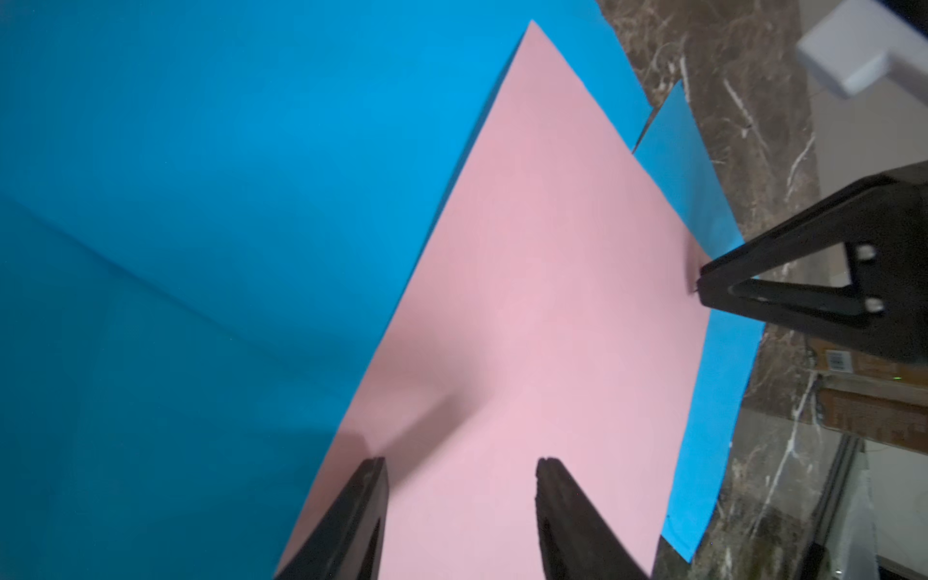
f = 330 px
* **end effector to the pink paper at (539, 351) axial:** 4.4 cm
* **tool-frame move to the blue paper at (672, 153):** Right by 11.9 cm, up by 7.0 cm, forward by 13.3 cm
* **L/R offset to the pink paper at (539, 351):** Right by 3.2 cm
